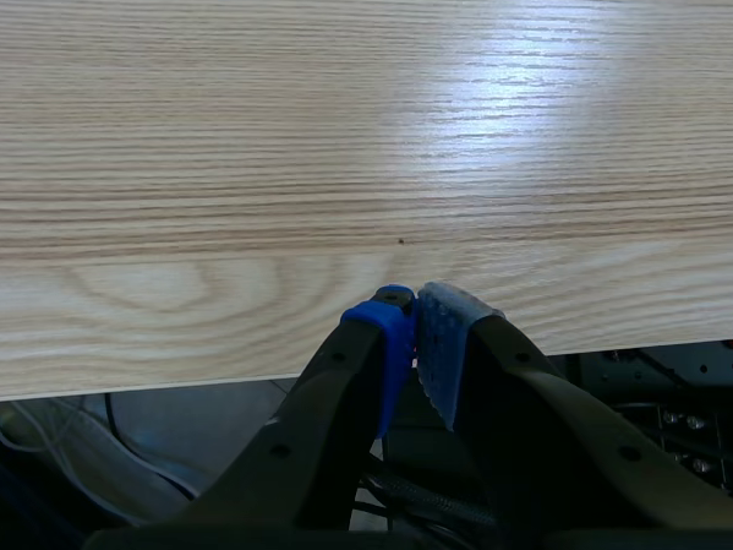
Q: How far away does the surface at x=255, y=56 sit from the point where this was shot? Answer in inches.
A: Around 5.8 inches.
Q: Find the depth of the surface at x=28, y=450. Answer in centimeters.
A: Around 75.7 centimeters.
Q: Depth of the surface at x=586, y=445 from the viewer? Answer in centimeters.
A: Around 6.6 centimeters.
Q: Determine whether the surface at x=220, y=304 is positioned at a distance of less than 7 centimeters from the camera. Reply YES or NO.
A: NO.
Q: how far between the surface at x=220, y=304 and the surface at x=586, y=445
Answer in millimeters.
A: Around 102 millimeters.
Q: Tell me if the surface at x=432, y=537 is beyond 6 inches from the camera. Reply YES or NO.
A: YES.
